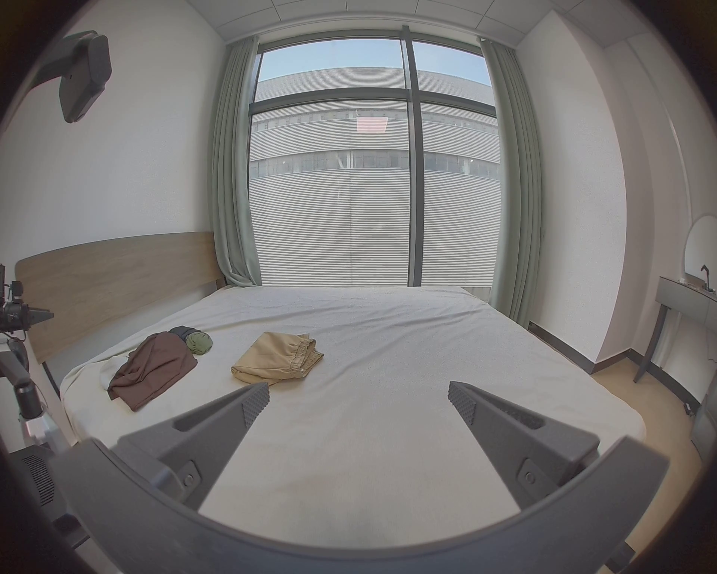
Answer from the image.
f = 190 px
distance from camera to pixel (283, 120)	1.3 m.
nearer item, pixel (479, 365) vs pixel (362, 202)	Pixel (479, 365).
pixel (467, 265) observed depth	1.5 m.
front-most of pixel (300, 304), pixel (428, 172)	Pixel (300, 304).
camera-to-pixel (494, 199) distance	1.3 m.
